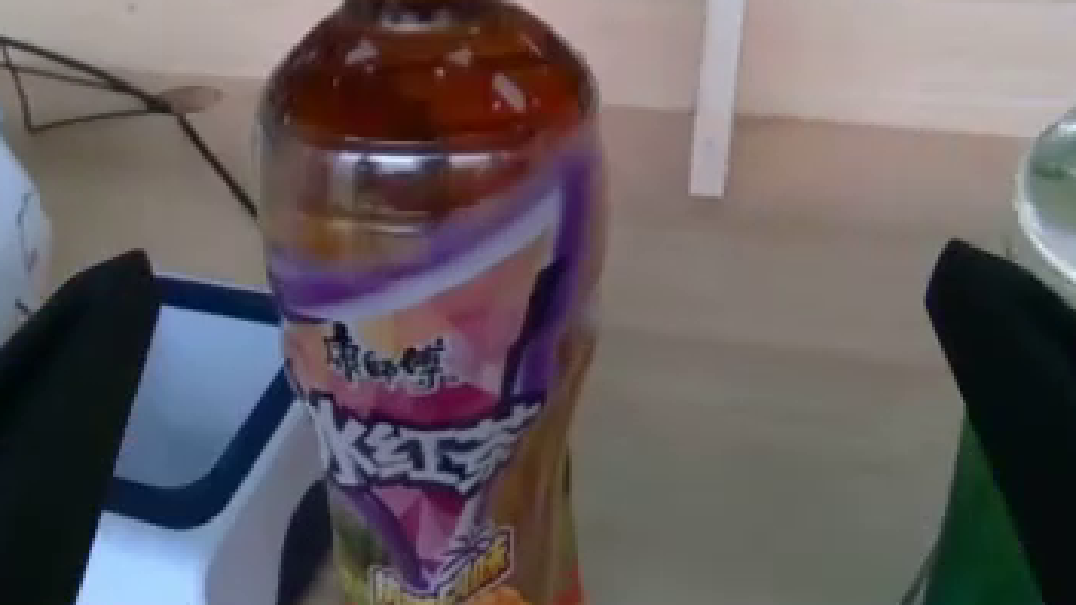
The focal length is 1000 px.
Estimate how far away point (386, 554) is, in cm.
20.1
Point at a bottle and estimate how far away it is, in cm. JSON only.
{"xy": [429, 139], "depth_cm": 15.1}
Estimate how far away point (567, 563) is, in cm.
23.4
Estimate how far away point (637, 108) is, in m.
0.585
